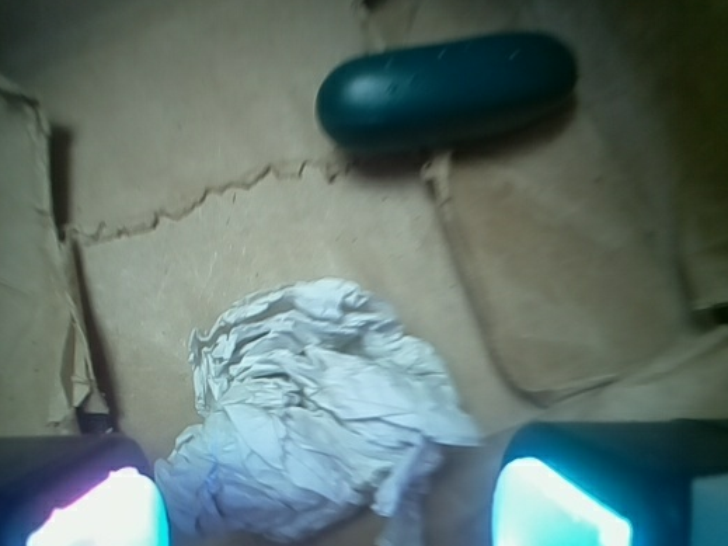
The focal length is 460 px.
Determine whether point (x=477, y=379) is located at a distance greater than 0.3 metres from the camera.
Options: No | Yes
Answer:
No
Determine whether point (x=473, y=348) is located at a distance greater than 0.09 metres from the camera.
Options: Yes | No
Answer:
Yes
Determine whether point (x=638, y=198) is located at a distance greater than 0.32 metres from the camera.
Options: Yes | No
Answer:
No
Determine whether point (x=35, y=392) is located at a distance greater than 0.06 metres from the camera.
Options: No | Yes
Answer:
Yes
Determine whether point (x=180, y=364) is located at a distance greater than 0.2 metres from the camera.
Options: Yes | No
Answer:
No
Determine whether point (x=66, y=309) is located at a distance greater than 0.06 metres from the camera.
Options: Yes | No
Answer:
Yes
